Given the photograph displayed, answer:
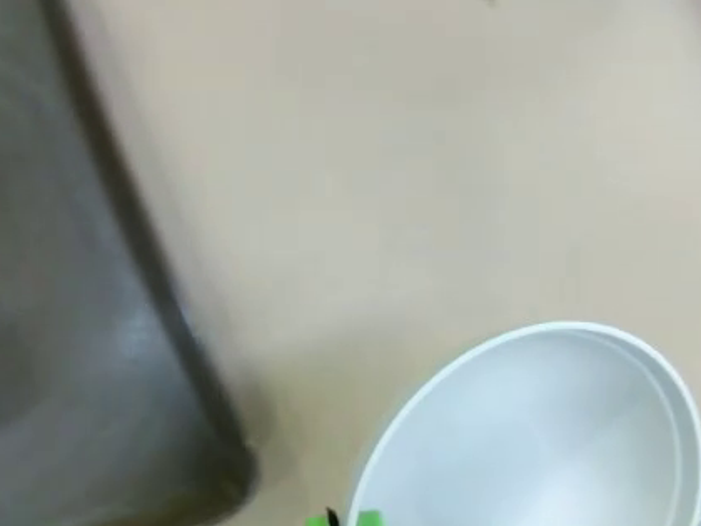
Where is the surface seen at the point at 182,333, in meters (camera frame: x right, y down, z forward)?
(-0.088, 0.036, 0.307)

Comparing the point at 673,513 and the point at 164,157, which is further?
the point at 164,157

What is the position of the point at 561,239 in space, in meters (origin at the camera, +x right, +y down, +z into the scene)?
(0.129, -0.016, 0.355)

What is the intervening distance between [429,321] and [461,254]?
0.04 m

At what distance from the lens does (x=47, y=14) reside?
29.7 centimetres

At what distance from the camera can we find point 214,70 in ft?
1.05

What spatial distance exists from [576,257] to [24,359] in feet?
1.07

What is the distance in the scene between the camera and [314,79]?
33.0 cm

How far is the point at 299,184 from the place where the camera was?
0.33m

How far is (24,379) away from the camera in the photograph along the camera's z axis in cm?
29.0

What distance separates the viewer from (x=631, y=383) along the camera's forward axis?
0.511ft

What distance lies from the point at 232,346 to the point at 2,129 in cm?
17.9

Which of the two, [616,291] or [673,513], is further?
[616,291]

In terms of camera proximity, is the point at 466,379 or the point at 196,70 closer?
the point at 466,379

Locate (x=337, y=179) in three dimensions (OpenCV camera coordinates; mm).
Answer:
(-7, -46, 333)

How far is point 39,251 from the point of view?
0.29 m

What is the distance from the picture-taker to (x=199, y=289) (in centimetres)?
31.7

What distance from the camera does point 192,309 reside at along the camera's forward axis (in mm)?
312

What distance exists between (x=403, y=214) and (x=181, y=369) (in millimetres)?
149

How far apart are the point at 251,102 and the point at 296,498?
0.734ft

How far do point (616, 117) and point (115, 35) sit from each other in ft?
1.02
